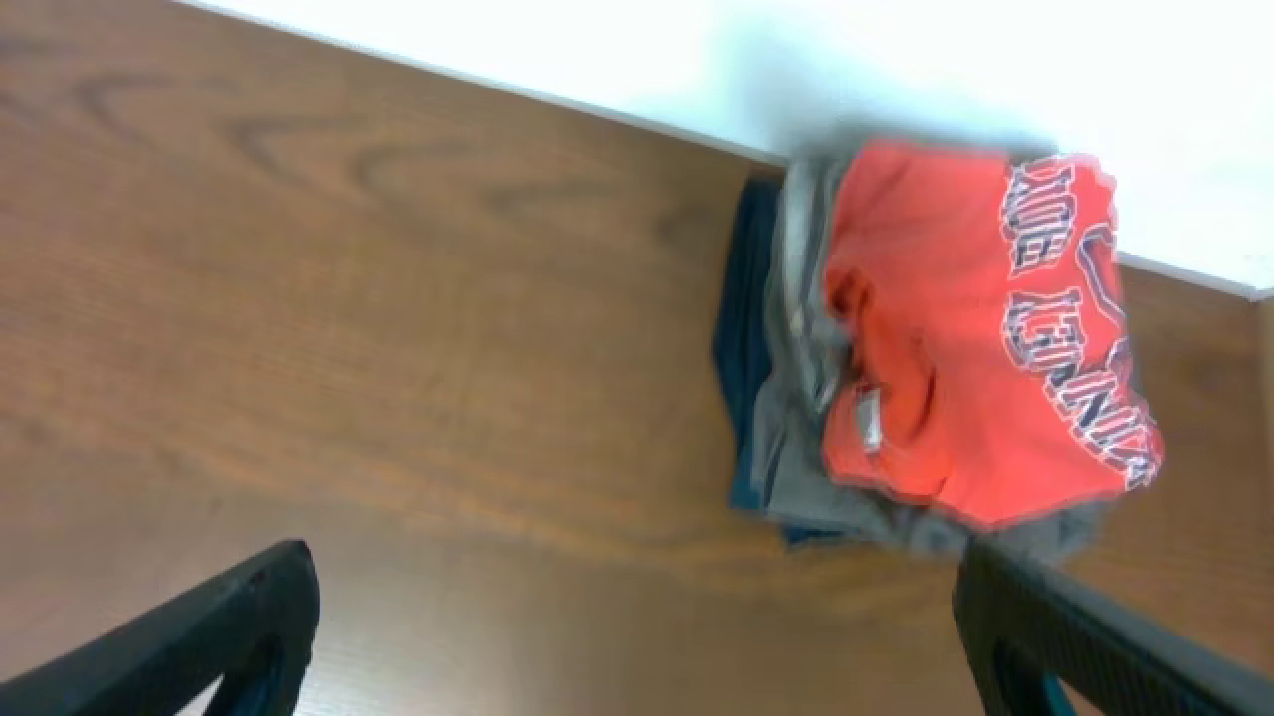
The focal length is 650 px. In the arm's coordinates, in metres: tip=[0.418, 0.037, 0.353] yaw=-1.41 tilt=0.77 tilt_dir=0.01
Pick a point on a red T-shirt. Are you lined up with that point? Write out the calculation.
Red T-shirt: at (956, 341)
Where the gripper would land, going straight down: (551, 580)
Error right in the image ≈ 0.226 m
Error up in the image ≈ 0.136 m
Image right, in the arm's axes = (cos(yaw), sin(yaw)) = (cos(-1.41), sin(-1.41)) = (0.160, -0.987)
Image up, in the arm's axes = (-sin(yaw), cos(yaw)) = (0.987, 0.160)
Move = error right × image right + error up × image up = 0.226 × (0.160, -0.987) + 0.136 × (0.987, 0.160) = (0.170, -0.201) m
Goal = tip + move = (0.418, 0.037) + (0.170, -0.201) = (0.588, -0.164) m
Length of the move = √(0.170² + (-0.201)²) = 0.263 m
Lined up (within 0.02 m)? 0.263 ≥ 0.02, so no
